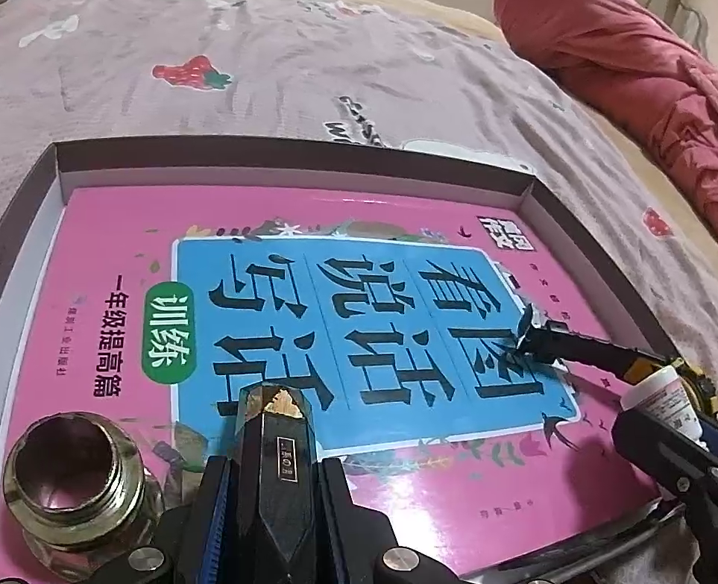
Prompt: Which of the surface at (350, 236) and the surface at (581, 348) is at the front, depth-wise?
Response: It looks like the surface at (581, 348) is nearer.

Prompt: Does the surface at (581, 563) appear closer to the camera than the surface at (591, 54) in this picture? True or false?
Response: true

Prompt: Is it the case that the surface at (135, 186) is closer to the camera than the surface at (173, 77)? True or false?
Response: true

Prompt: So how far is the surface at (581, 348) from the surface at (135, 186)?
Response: 0.237 m or so.

